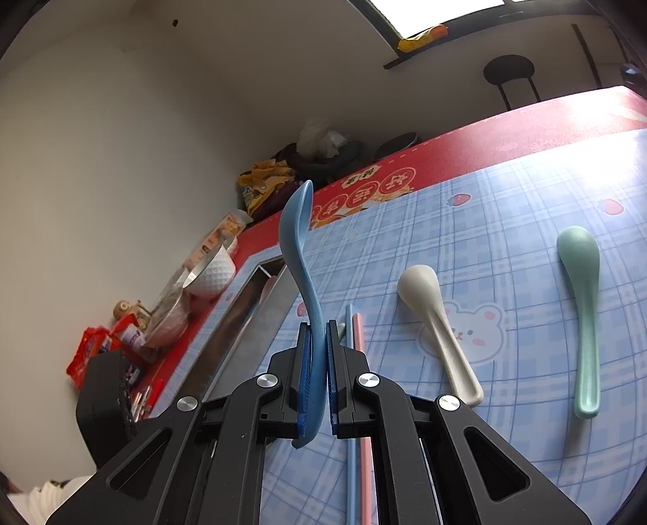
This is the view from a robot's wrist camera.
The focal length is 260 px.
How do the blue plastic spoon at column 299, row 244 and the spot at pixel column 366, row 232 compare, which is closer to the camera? blue plastic spoon at column 299, row 244
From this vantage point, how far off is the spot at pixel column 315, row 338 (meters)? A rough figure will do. 0.11
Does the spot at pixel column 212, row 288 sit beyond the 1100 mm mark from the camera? no
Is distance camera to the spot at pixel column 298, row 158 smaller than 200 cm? yes
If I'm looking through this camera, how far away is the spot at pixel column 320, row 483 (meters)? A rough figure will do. 0.13
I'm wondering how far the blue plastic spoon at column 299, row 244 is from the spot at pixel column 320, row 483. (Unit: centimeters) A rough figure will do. 16
